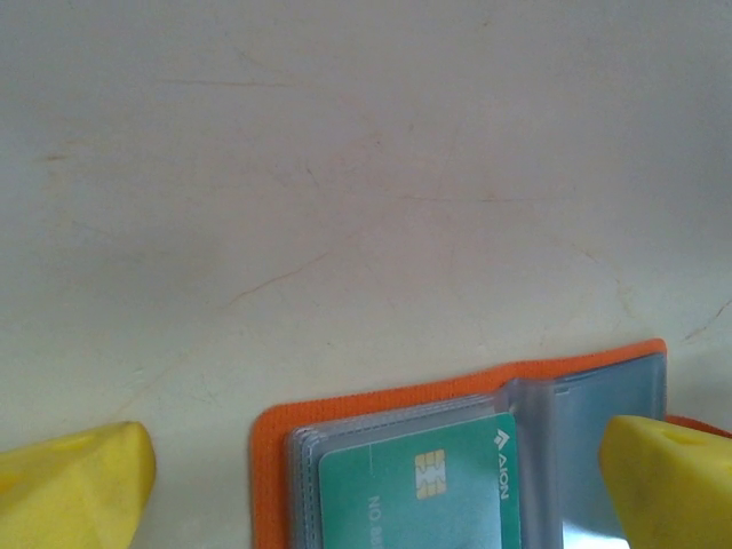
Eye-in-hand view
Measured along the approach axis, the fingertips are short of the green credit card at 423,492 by 0.5 cm.
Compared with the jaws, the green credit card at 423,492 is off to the right.
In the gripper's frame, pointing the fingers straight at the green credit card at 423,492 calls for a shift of 1.2 cm to the right and 2.2 cm down.
